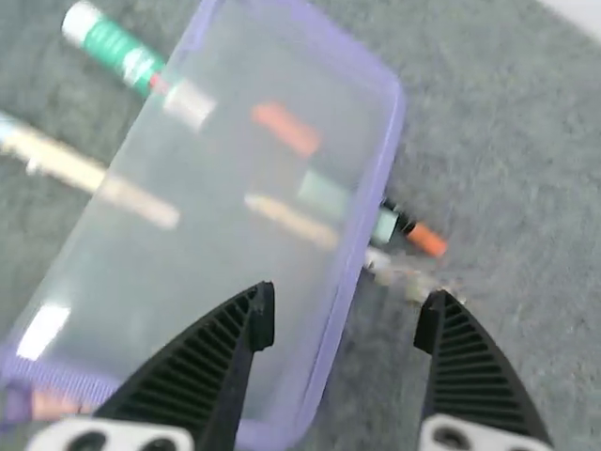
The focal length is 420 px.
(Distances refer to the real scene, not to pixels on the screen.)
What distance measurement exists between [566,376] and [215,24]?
316mm

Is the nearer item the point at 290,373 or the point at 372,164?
the point at 290,373

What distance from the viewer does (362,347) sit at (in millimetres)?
237

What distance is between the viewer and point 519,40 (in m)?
0.344

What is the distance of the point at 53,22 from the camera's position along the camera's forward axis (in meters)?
0.220

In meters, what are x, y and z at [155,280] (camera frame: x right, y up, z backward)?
(-0.076, -0.027, -0.208)

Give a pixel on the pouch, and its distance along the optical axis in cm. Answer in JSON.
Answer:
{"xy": [234, 189], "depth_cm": 23.2}

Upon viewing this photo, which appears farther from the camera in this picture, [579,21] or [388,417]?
[579,21]

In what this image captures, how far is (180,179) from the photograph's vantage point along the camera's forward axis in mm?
223

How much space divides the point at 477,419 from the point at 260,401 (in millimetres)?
153

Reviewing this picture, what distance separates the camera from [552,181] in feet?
1.043

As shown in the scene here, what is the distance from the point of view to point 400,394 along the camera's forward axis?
238mm

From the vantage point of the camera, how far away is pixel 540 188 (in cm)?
31.2

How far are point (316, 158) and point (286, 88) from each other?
0.154 ft

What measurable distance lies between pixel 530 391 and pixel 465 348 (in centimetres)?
21.5

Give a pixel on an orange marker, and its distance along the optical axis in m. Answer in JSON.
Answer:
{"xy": [414, 233], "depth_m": 0.258}

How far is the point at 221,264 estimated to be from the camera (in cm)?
22.0

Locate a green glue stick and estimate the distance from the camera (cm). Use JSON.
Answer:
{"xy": [114, 42], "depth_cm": 21.3}

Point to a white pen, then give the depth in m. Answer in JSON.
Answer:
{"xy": [55, 156], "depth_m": 0.198}

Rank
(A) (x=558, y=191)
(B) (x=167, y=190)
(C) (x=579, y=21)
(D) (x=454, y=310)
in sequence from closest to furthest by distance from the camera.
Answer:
(D) (x=454, y=310)
(B) (x=167, y=190)
(A) (x=558, y=191)
(C) (x=579, y=21)

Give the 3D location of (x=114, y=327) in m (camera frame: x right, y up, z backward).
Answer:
(-0.091, -0.047, -0.197)
